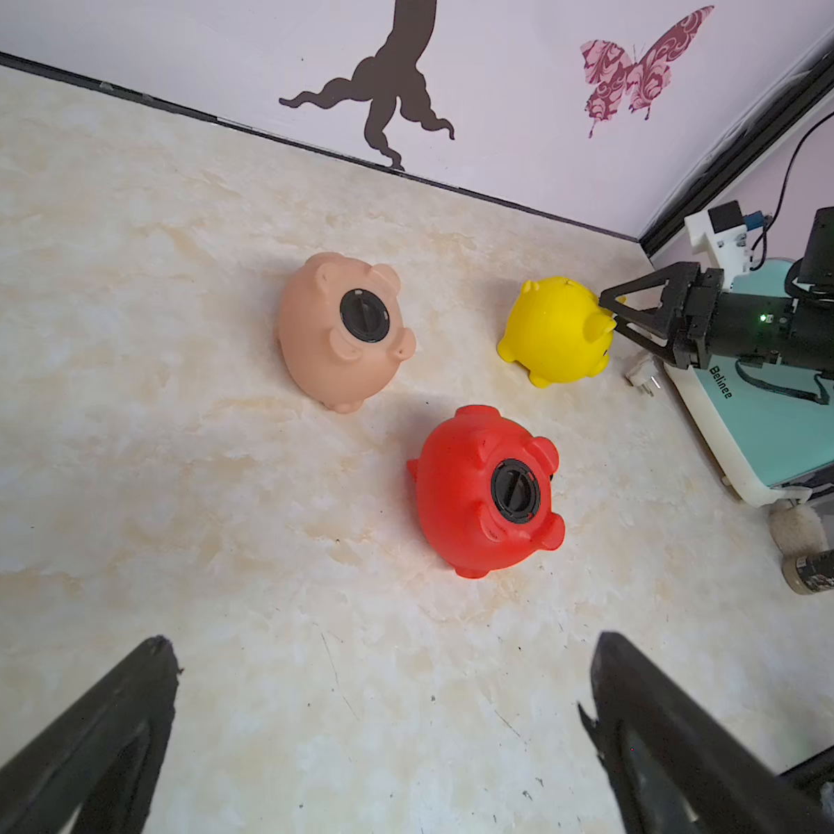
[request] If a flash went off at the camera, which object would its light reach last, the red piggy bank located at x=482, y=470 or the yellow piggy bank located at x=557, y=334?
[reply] the yellow piggy bank
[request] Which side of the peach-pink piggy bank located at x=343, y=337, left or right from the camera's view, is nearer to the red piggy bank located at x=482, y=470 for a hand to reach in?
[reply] right
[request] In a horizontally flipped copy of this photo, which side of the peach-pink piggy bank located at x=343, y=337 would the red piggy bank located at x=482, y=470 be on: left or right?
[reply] left
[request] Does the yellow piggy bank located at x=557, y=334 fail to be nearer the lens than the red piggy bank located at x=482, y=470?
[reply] yes
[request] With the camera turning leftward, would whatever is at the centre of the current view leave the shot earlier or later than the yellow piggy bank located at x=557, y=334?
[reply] later
